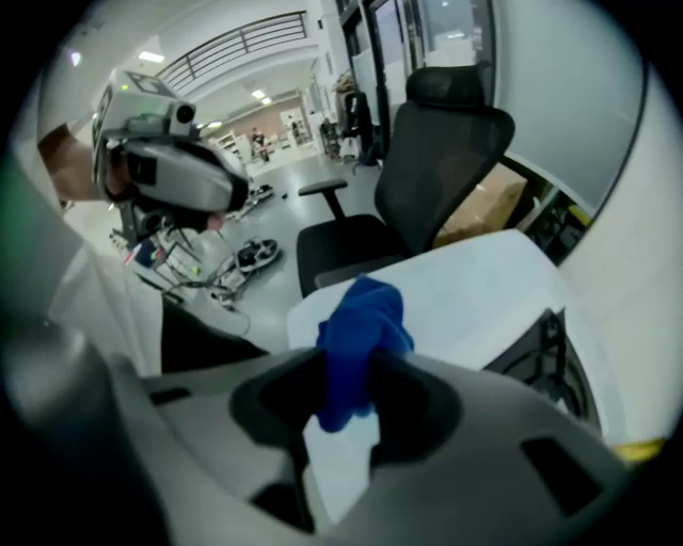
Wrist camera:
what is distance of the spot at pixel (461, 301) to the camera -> Roughly 23 centimeters.
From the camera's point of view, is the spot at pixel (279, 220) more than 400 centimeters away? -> Nope.
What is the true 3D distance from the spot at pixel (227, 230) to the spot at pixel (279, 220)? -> Roughly 94 centimeters.
